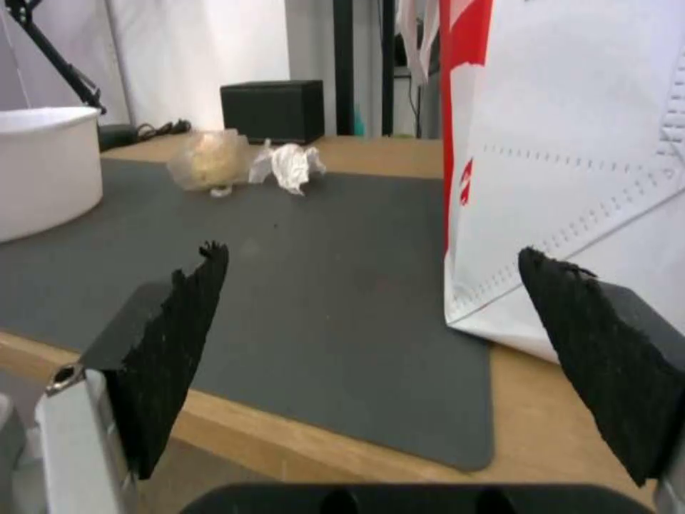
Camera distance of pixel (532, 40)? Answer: 7.2 in
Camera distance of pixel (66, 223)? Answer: 17.2 in
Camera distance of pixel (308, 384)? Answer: 8.4 in
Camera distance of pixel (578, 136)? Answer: 7.0 in
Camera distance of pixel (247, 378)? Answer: 8.6 in
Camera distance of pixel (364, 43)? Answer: 45.0 in
